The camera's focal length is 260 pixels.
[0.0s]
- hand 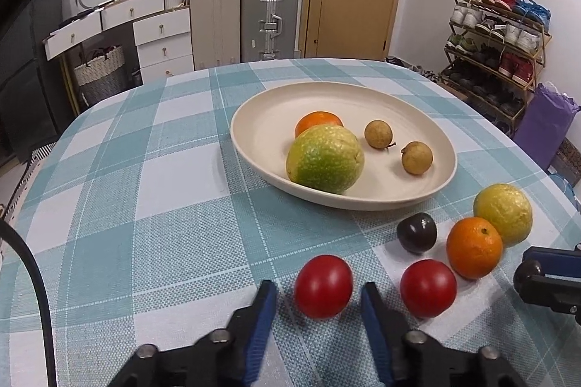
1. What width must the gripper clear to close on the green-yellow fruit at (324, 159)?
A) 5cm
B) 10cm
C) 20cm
A
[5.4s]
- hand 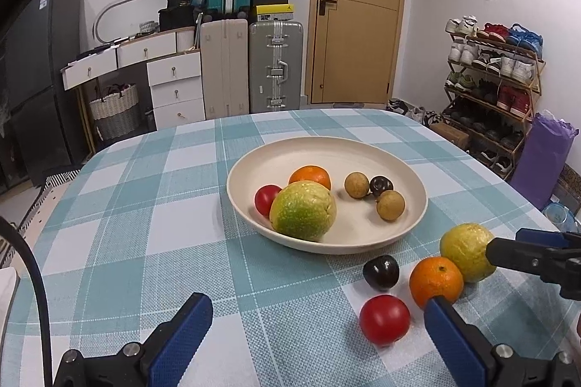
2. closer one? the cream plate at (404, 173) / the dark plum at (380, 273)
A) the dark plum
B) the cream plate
A
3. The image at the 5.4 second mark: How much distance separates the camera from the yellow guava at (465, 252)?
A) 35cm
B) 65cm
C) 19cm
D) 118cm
C
